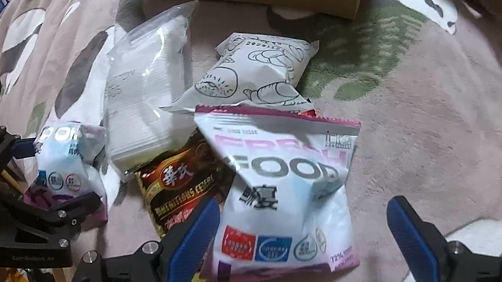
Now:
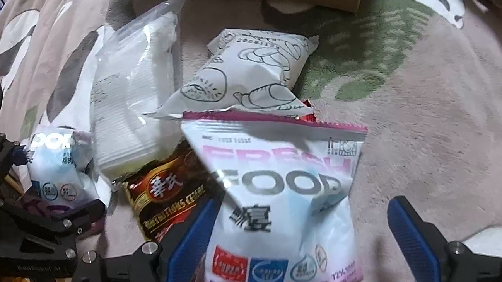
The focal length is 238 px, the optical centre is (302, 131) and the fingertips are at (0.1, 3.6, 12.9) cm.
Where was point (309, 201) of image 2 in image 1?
[310, 185]
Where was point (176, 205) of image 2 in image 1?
[186, 194]
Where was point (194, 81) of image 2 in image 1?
[207, 78]
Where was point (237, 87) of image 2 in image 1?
[247, 84]
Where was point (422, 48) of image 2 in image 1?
[415, 52]
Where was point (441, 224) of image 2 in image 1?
[433, 214]
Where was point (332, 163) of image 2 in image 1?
[329, 155]
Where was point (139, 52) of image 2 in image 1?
[153, 52]
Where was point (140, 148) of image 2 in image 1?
[154, 140]
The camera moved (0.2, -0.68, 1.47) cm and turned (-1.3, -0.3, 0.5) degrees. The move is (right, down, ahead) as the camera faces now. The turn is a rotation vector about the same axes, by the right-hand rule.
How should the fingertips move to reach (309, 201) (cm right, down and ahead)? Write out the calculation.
In image 1: (310, 185)
Lens distortion: small
Corrected for the turn = (310, 185) rotated by (1.3, 0.3, -0.5) degrees = (312, 179)
Shift in y = 179 - 201 = -22 px
Pixels from centre = 179 - 131 = 48 px
Depth = (focal length * move down - pixels from centre * move ahead) / shift = (238 * (-0.68) - 48 * 1.47) / (-22) = (-161.84 - 70.56) / (-22) = -232.4 / (-22) = 10.6 cm
Right of the camera ≈ 0.3 cm
Down from the camera ≈ 3.3 cm
From the fingertips = (right, down, depth) - fingertips = (0.3, 3.3, 10.6) - (0.1, 3.6, 12.9) = (0.2, -0.3, -2.3) cm
Would the fingertips close on that exact spot? yes
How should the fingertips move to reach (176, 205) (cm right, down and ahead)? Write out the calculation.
In image 1: (186, 194)
Lens distortion: too large to triangulate
Estimated depth ≈ 12.8 cm
Right of the camera ≈ -7.8 cm
Down from the camera ≈ 4.6 cm
From the fingertips = (right, down, depth) - fingertips = (-7.8, 4.6, 12.8) - (0.1, 3.6, 12.9) = (-7.9, 1.0, -0.1) cm
Would the fingertips close on that exact spot? no
